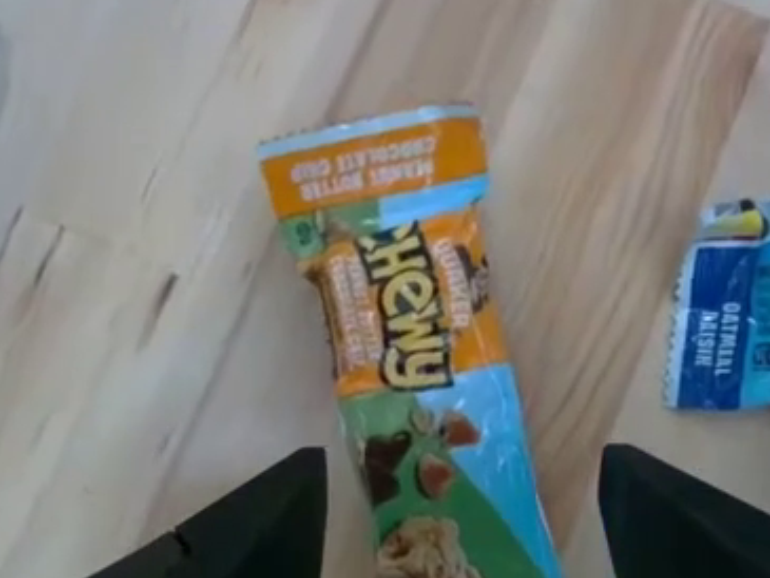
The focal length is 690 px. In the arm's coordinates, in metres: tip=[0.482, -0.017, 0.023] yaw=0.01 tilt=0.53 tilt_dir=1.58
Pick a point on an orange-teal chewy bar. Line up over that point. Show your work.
Orange-teal chewy bar: at (412, 387)
Where the gripper would land: (463, 481)
Error right in the image ≈ -0.009 m
Error up in the image ≈ 0.017 m
Image right, in the arm's axes = (cos(yaw), sin(yaw)) = (cos(0.01), sin(0.01)) = (1.000, 0.010)
Image up, in the arm's axes = (-sin(yaw), cos(yaw)) = (-0.010, 1.000)
Move = error right × image right + error up × image up = -0.009 × (1.000, 0.010) + 0.017 × (-0.010, 1.000) = (-0.009, 0.017) m
New position = tip + move = (0.482, -0.017) + (-0.009, 0.017) = (0.473, 0.000) m
Length of the move = √((-0.009)² + 0.017²) = 0.019 m
Lined up to begin with (within 0.02 m)? 0.019 < 0.02, so yes
